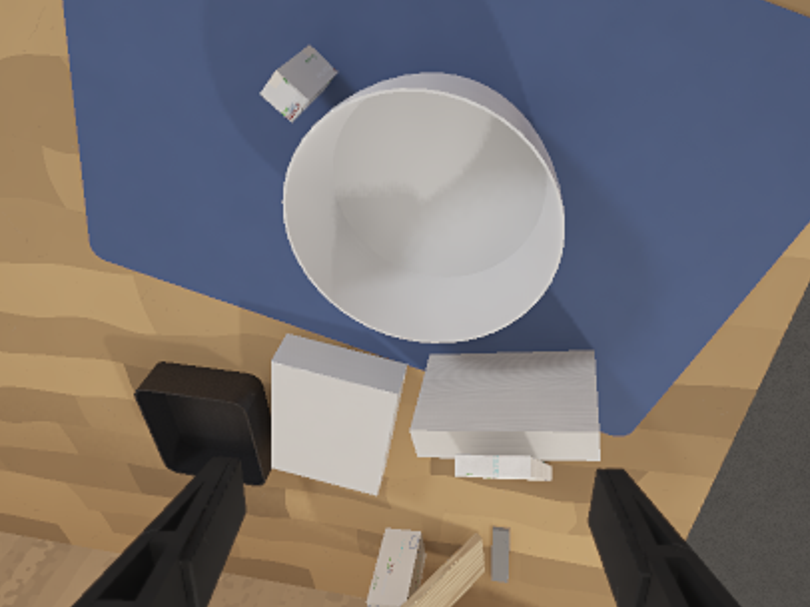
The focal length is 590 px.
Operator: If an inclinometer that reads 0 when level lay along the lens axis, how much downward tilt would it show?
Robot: 51 deg
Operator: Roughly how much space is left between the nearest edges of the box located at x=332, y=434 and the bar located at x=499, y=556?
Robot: 143 mm
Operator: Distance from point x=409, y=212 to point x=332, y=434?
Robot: 227 mm
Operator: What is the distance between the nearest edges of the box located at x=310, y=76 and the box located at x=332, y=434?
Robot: 217 mm
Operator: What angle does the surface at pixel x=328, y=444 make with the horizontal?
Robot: 0 deg
